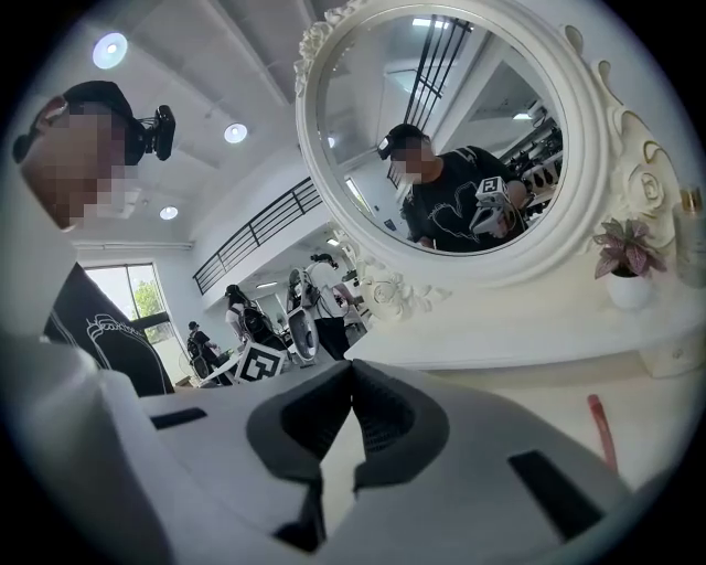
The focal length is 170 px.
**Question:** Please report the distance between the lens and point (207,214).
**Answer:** The camera is 13.5 feet from point (207,214).

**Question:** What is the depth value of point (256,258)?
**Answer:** I'd say 13.3 feet.

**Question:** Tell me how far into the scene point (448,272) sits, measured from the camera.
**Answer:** I'd say 0.9 feet.

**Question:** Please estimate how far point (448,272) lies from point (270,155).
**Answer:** It's about 17.9 feet.

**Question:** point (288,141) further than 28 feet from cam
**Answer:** No

